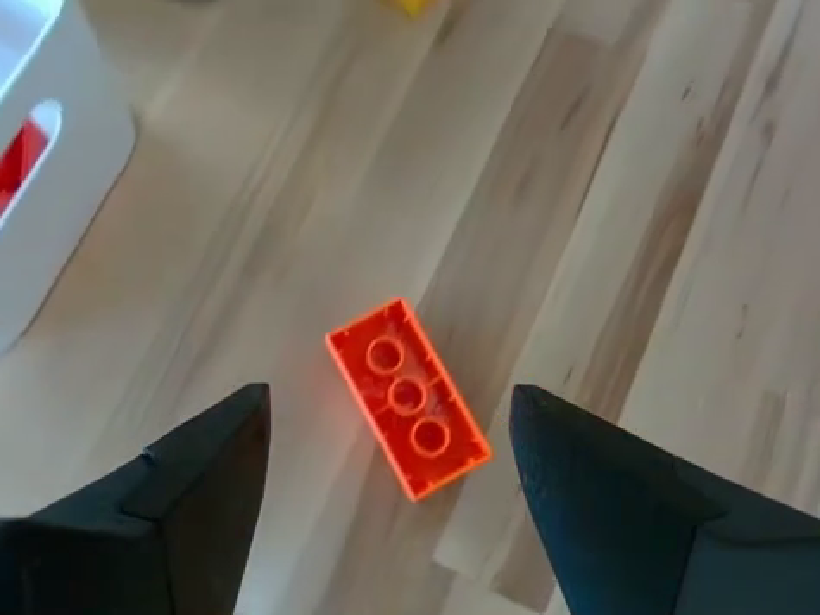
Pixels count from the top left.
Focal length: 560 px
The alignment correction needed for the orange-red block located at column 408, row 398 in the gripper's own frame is 1 cm to the right and 4 cm down.
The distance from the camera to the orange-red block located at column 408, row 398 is 19 cm.
